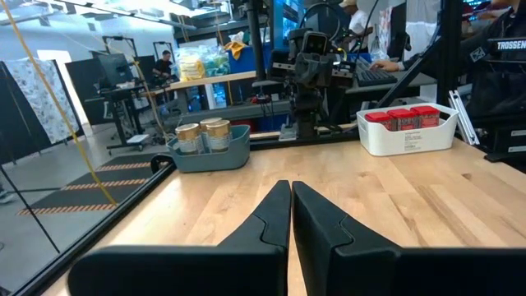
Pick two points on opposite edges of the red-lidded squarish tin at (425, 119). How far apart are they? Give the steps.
True size ≈ 4.9 cm
Edges: (425, 106), (425, 127)
Size in the image = 127 - 106 = 21 px
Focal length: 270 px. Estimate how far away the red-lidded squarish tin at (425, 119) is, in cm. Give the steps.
Depth = focal length * true size / size in the image = 270 * 4.9 / 21 = 63.0 cm
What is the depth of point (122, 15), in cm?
490.7
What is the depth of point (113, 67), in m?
3.955
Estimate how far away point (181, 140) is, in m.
0.666
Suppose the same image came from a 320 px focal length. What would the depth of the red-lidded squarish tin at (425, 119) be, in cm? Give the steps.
Depth = focal length * true size / size in the image = 320 * 4.9 / 21 = 74.7 cm
